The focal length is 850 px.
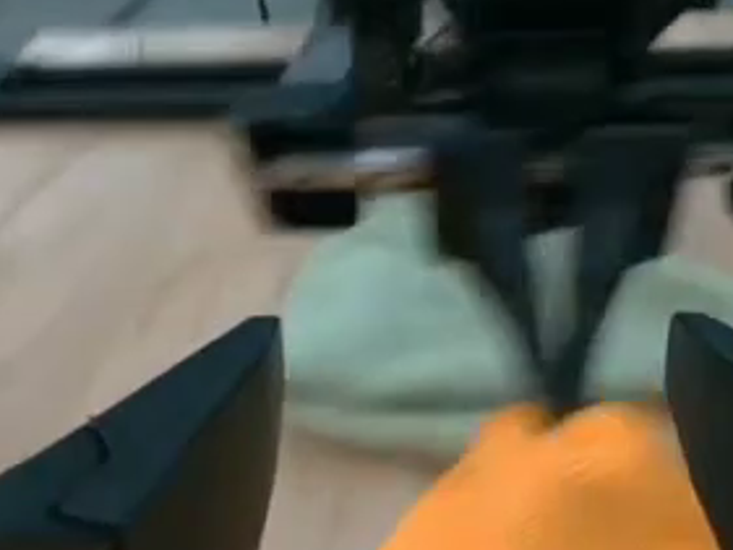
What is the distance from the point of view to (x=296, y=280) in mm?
494

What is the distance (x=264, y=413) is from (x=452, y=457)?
291 mm

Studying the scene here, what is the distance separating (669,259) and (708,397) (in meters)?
0.356

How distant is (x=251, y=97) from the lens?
0.247 metres

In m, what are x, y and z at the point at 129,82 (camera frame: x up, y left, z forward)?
(0.162, 0.198, 0.704)

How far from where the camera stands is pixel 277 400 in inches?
4.00

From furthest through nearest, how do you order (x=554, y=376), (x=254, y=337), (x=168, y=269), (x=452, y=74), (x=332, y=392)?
(x=168, y=269) > (x=332, y=392) > (x=452, y=74) > (x=554, y=376) > (x=254, y=337)

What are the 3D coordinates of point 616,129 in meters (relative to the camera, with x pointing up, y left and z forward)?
(0.039, -0.066, 0.218)

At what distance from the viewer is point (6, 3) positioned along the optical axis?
10.897 ft

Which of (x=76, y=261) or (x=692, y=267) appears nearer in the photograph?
(x=692, y=267)

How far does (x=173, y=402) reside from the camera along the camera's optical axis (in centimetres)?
8.1

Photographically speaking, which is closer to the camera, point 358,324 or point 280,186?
point 280,186

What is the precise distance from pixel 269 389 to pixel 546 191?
16.2 cm

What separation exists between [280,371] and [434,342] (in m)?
0.304

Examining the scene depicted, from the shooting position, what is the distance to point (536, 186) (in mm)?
238

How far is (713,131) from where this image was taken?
23.1cm

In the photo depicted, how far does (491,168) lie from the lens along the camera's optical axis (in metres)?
0.223

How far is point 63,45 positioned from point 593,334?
2.379 feet

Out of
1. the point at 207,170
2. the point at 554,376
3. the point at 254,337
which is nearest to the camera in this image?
the point at 254,337

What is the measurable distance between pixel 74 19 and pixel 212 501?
3.352m

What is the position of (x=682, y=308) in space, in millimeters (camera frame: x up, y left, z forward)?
(-16, -154, 406)

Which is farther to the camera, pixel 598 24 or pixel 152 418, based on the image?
pixel 598 24

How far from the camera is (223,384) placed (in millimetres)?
85
